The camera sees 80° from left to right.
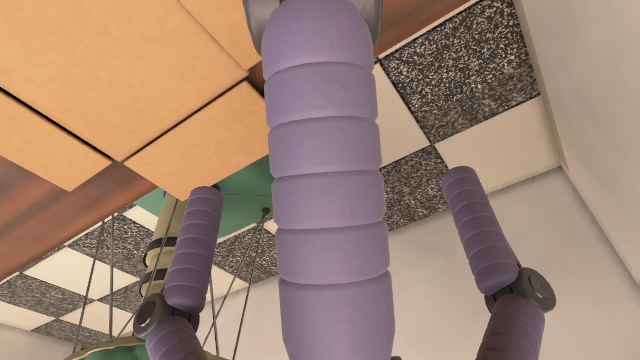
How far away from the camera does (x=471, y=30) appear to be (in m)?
1.027

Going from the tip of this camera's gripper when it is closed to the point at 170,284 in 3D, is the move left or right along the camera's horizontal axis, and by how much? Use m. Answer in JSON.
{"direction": "left", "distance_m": 0.050}

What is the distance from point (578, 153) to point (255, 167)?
920 millimetres

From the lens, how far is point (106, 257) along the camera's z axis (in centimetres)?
180.6

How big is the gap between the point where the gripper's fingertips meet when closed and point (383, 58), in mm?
1028

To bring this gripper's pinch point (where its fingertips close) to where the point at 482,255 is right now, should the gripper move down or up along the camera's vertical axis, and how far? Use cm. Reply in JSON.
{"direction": "down", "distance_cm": 4.2}

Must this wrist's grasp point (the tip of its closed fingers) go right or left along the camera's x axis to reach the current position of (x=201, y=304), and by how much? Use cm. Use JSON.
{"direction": "left", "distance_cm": 4.0}

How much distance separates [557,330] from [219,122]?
1304mm

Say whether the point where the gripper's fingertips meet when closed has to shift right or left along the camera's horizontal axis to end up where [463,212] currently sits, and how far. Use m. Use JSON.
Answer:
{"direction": "right", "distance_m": 0.048}

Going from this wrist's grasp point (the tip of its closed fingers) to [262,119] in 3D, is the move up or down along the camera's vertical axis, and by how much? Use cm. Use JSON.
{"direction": "up", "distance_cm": 2.6}

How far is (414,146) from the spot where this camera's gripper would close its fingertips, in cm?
125.6

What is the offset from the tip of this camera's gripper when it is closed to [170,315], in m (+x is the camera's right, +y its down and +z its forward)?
(-0.049, 0.060, -0.014)

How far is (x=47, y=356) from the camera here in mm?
2440

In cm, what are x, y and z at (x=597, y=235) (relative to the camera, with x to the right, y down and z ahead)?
(91.0, 18.2, 124.8)

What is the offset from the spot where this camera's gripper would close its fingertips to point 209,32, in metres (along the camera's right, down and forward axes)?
(-0.067, -0.069, 0.092)

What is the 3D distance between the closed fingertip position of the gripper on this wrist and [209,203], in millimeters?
53

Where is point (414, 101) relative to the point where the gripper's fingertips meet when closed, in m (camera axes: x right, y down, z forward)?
(0.294, -0.229, 1.063)

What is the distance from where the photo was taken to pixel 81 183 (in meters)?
0.315

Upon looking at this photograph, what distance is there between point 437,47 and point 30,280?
2.193 metres

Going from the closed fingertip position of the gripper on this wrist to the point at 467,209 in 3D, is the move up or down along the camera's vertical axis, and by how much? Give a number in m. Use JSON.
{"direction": "down", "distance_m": 0.028}
